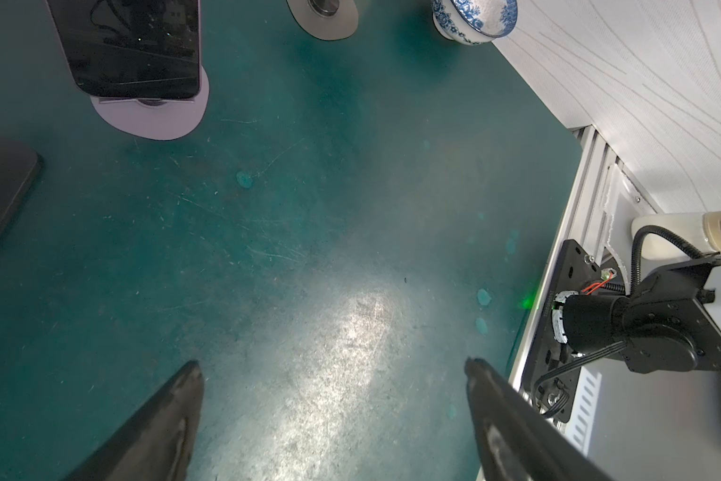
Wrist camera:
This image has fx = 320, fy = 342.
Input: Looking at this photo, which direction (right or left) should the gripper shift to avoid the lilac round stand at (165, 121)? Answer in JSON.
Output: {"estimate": "right"}
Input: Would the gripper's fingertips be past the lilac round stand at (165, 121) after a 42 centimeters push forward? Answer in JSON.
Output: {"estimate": true}
